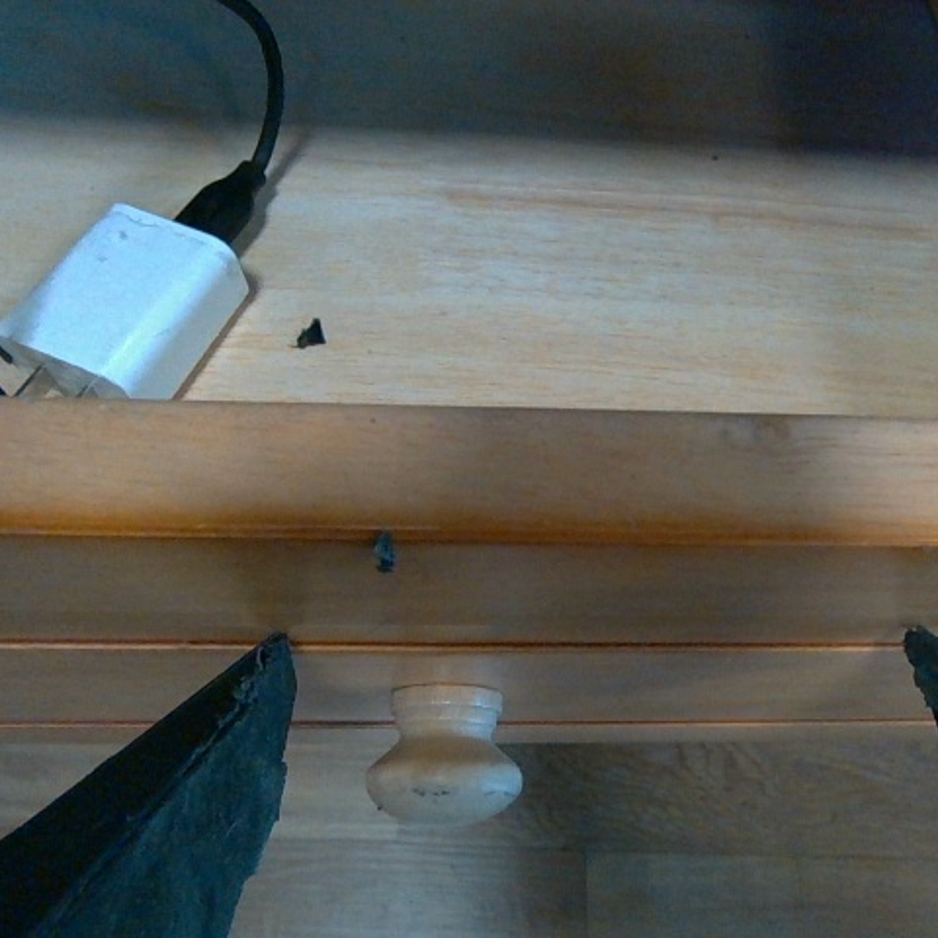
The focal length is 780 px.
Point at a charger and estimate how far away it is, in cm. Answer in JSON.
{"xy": [126, 317], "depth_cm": 17.4}
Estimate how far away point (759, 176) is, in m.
0.245
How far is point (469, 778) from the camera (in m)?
0.106
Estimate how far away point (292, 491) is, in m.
0.074
